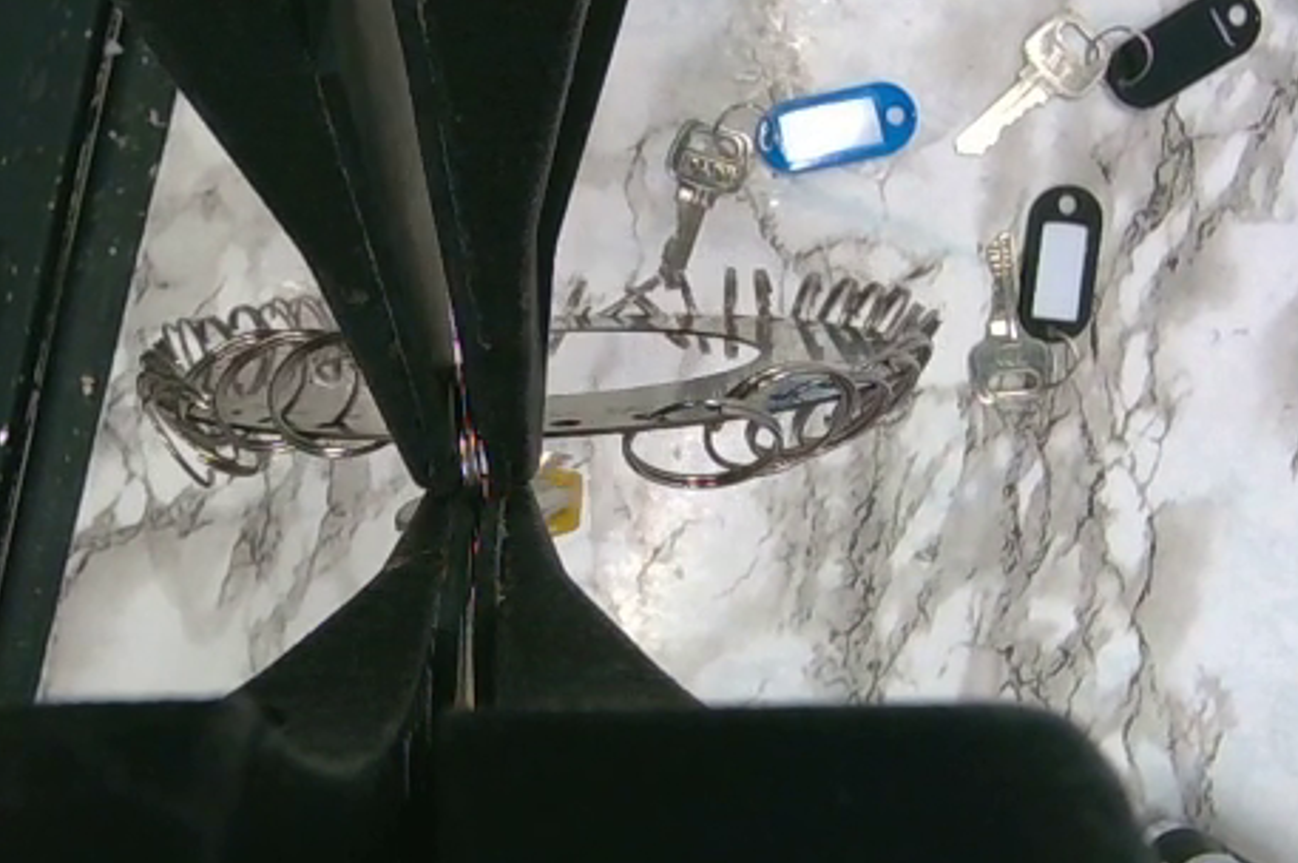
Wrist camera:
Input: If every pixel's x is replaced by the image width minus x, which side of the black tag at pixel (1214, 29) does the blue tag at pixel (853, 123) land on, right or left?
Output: Right
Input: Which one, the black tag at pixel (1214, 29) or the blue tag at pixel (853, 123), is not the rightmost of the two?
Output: The blue tag
